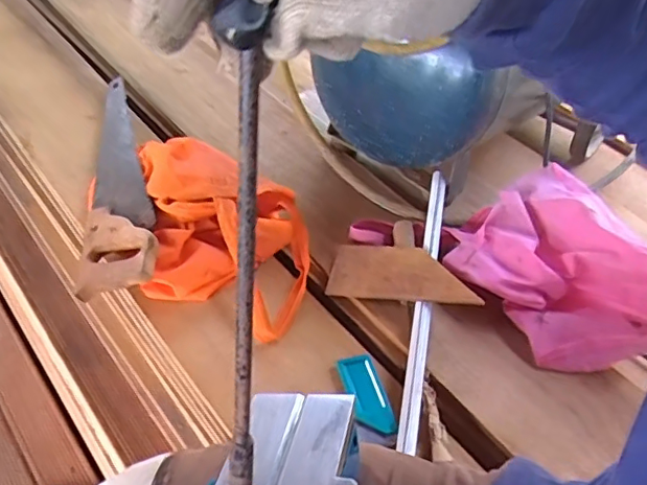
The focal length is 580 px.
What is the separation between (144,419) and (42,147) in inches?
18.30

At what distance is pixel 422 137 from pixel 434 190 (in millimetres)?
101

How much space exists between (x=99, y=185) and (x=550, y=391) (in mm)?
661

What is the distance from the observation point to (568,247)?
74.7cm

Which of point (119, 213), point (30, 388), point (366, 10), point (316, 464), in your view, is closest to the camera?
point (366, 10)

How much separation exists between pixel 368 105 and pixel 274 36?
22.86 inches

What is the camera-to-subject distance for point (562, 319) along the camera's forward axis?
69.0cm

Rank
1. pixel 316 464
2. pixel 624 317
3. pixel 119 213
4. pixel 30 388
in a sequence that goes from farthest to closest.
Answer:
pixel 30 388, pixel 119 213, pixel 624 317, pixel 316 464

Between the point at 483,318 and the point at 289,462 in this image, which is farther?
the point at 483,318

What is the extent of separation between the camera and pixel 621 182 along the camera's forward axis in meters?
0.980

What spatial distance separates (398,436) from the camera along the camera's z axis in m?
0.623

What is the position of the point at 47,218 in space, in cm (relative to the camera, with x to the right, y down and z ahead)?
(-42.8, -3.7, 91.7)

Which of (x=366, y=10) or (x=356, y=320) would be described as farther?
(x=356, y=320)

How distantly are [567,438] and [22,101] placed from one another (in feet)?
3.350

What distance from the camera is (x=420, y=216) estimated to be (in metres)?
0.816

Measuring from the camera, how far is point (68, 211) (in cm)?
86.0

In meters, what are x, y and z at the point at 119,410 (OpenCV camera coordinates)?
(-0.279, 0.230, 0.808)

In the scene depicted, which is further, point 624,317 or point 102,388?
point 102,388

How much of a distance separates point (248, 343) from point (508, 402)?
0.450 metres

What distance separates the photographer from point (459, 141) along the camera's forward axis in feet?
2.443

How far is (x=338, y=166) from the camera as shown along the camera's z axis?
0.763 m

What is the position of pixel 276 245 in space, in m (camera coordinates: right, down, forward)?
(-0.063, 0.003, 0.785)

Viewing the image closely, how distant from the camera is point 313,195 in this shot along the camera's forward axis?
0.889 meters
